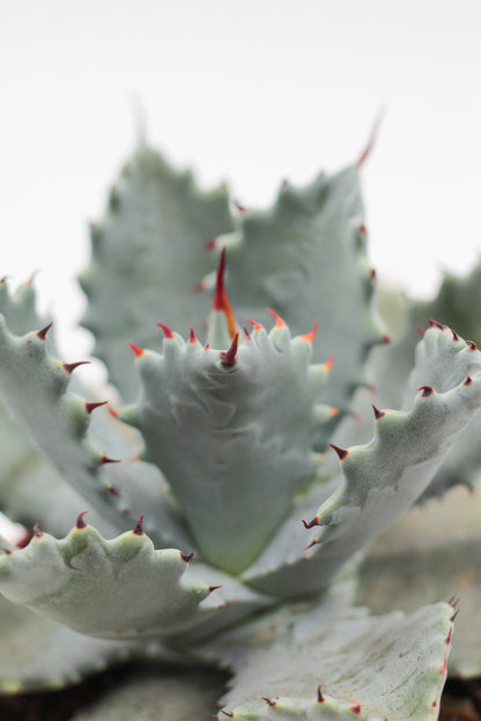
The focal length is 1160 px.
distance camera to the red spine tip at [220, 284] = 14.6 in
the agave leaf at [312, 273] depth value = 16.4 in
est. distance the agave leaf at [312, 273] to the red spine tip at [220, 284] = 2.2 in
